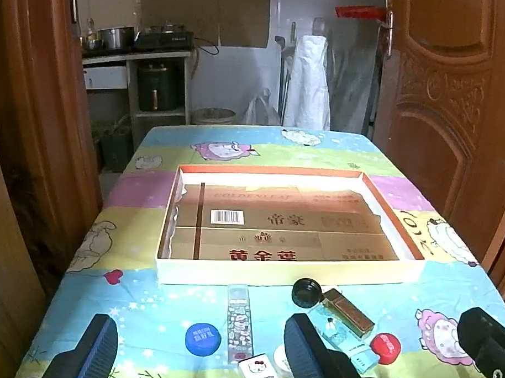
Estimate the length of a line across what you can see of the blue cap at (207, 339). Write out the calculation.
True size ≈ 3.0 cm
Edges: (185, 339), (221, 339)
Size in the image = 221 - 185 = 36 px
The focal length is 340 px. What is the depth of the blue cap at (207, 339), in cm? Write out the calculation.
Distance = focal length * true size / size in the image = 340 * 3.0 / 36 = 28.3 cm
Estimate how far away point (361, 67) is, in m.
1.49
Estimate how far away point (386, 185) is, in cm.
54.0
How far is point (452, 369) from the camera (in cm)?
23.7
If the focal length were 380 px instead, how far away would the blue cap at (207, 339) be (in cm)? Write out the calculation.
Distance = focal length * true size / size in the image = 380 * 3.0 / 36 = 31.7 cm
